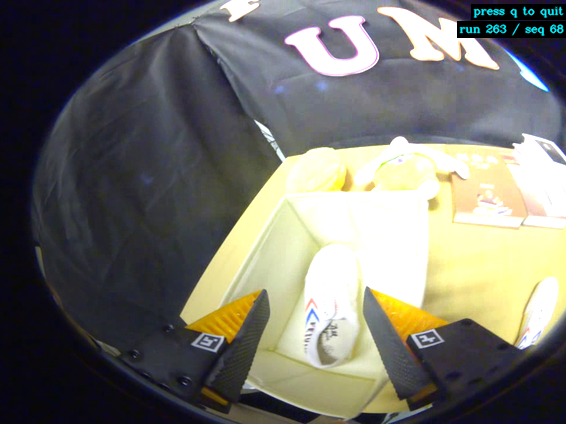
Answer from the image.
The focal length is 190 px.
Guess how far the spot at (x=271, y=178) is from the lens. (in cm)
~75.6 cm

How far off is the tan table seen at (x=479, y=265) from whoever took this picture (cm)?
~17.5 cm

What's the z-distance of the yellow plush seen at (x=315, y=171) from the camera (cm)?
~44.5 cm

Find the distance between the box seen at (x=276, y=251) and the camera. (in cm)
~25.0 cm

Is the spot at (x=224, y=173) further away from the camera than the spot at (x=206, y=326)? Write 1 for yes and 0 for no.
1

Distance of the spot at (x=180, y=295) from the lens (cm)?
~60.9 cm

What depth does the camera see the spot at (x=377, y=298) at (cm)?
~11.1 cm

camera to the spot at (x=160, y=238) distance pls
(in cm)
~57.3 cm

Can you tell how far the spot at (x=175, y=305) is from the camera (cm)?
~59.0 cm

